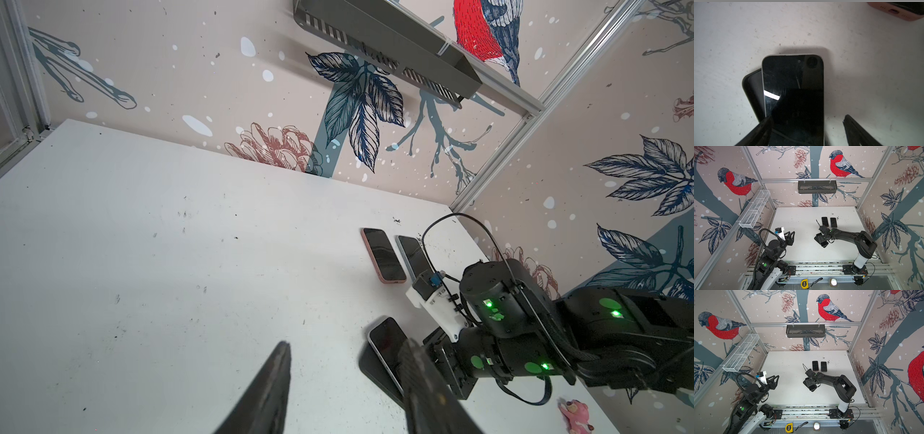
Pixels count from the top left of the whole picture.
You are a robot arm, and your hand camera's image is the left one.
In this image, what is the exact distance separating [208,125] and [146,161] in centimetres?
14.9

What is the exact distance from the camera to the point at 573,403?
488mm

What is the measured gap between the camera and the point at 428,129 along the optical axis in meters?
0.76

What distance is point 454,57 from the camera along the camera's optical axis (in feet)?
1.88

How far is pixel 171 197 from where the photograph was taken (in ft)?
1.50

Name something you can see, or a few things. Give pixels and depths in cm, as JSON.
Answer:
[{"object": "phone", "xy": [387, 340], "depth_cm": 43.5}, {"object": "case", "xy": [374, 371], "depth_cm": 38.5}]

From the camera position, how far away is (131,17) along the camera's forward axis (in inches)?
17.02

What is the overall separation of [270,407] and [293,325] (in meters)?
0.34

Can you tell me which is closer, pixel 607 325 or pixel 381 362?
pixel 607 325

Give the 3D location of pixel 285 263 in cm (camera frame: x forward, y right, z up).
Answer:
(46.4, -11.3, -9.2)

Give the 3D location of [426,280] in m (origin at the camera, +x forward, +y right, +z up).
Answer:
(0.379, 0.126, -0.100)

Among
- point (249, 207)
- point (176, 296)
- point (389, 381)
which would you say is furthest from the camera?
point (249, 207)

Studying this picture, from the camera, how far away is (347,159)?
0.74 m

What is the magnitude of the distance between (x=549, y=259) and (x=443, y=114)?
50.6cm

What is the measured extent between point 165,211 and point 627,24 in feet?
3.80

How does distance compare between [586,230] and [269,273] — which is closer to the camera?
[269,273]

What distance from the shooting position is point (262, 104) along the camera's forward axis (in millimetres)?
583

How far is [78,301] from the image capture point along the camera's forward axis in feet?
0.97
